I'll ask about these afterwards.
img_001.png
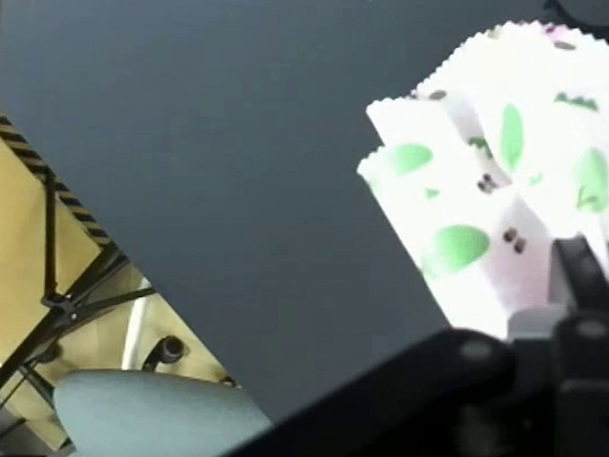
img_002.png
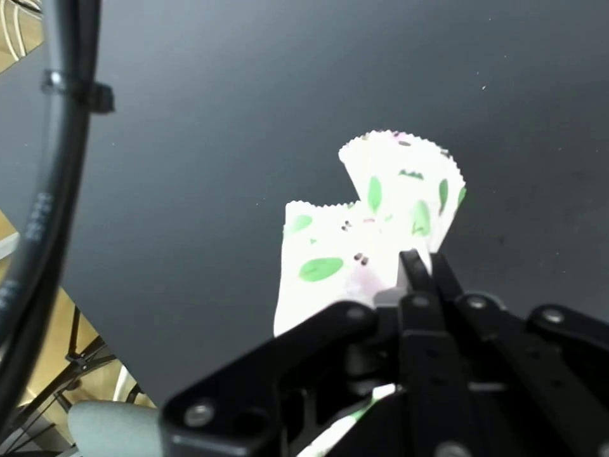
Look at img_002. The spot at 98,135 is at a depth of fifty-two centimetres.
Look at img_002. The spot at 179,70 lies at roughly forty-six centimetres from the camera.
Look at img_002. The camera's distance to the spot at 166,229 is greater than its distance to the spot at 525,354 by forty-six centimetres.
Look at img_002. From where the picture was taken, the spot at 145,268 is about sixty centimetres away.
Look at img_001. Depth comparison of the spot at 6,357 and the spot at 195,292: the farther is the spot at 6,357.
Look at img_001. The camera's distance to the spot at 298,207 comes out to sixty-six centimetres.
